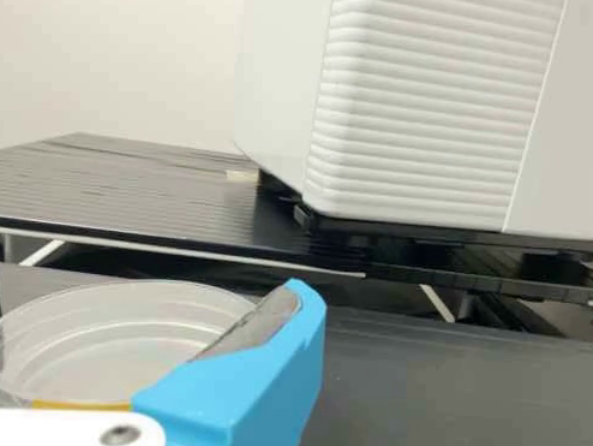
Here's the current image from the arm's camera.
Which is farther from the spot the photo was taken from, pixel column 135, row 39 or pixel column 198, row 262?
pixel column 135, row 39
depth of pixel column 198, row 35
~104.8cm
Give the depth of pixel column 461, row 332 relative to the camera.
~28.4cm
